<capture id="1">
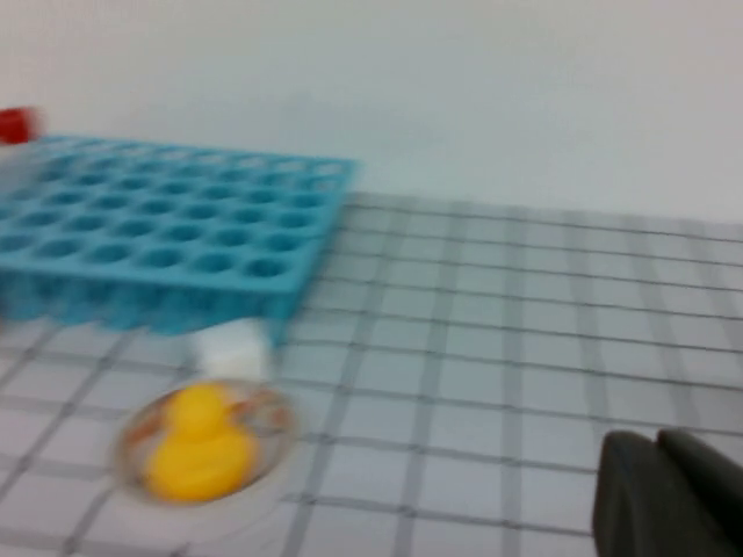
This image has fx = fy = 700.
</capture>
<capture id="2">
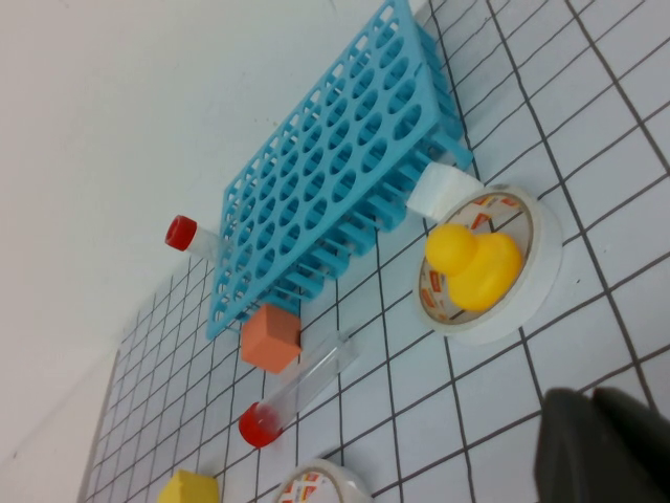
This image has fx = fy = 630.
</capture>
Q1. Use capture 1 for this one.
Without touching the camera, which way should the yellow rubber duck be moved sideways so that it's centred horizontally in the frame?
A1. Right

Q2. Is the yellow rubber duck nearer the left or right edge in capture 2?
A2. Right

